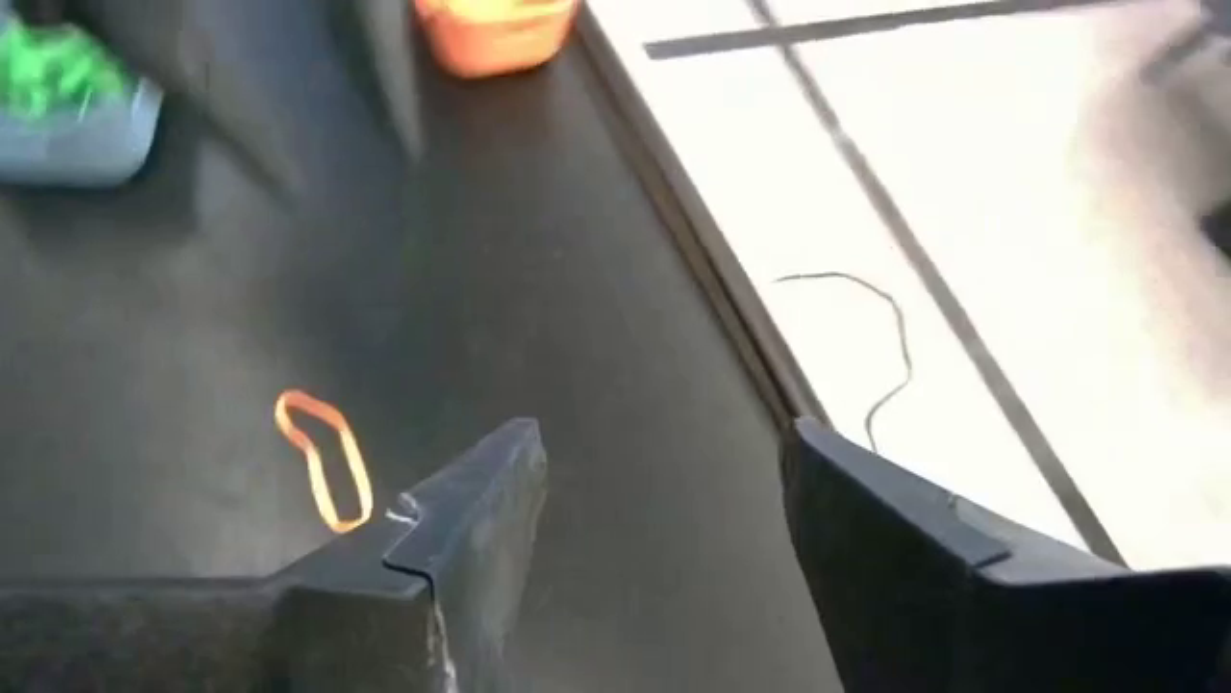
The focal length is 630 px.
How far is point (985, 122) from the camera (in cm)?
191.8
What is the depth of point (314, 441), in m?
0.33
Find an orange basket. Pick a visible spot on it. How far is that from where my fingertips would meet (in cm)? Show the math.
Where the fingertips would meet: at (676, 451), depth ≈ 10.9 cm
Orange basket: at (493, 37), depth ≈ 41.1 cm
Ahead = object depth - fingertip depth = 41.1 - 10.9 = 30.2 cm
Right of the fingertips ≈ -9.0 cm
Down from the fingertips ≈ -22.0 cm
Straight-line distance = sqrt(ahead^2 + right^2 + down^2) = sqrt(30.2^2 + (-9.0)^2 + (-22.0)^2) = 38.4 cm
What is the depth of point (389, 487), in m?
0.32
